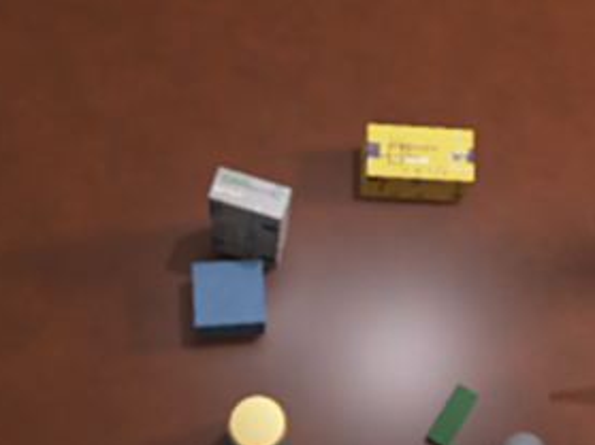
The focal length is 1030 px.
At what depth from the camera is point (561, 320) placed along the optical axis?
4.341 feet

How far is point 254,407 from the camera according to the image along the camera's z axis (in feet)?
3.751

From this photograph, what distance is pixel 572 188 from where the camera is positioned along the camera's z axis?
1391 mm

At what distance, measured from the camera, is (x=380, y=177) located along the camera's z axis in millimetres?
1311
